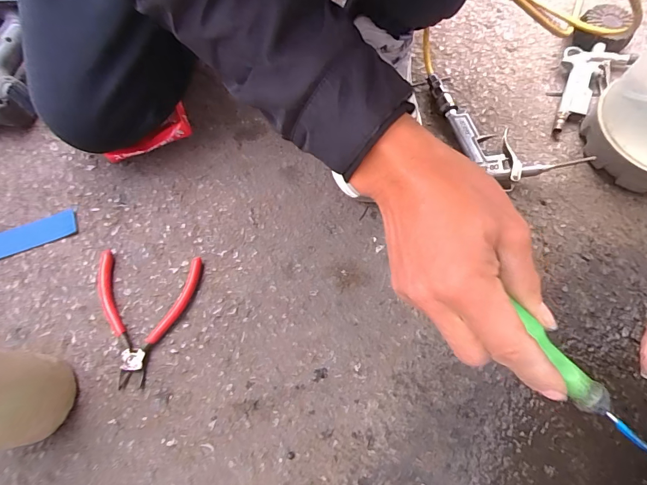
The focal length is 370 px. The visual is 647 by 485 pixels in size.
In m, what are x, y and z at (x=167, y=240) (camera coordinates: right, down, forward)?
(-0.187, -0.002, 0.445)

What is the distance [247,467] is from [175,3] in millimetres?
382

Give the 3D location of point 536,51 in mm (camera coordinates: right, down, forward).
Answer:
(316, -284, 550)

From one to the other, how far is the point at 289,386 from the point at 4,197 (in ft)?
1.392

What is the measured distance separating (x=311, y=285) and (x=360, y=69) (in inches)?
10.00

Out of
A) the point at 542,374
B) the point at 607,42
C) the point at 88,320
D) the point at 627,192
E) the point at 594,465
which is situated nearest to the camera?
the point at 542,374

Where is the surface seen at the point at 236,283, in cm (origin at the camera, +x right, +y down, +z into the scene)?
(-10.0, 4.7, 42.4)

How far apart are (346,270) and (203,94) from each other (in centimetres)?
32.4

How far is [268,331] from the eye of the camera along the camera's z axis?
1.324ft

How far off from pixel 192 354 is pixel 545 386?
0.326 m

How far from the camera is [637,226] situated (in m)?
0.444

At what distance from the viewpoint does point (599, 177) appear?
0.468m

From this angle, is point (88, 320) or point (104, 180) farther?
point (104, 180)

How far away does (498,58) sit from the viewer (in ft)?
1.790

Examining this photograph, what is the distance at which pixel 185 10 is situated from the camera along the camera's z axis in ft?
0.727

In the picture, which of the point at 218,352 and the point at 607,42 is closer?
the point at 218,352

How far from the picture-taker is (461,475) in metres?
0.351

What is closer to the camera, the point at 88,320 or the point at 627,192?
the point at 88,320

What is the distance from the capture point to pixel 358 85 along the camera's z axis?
0.219m

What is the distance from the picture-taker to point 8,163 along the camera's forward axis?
47.8 cm

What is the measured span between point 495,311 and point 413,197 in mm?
78

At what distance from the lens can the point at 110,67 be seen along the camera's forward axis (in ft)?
1.209

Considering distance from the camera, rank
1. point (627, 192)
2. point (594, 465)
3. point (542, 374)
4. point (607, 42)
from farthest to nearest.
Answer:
1. point (607, 42)
2. point (627, 192)
3. point (594, 465)
4. point (542, 374)
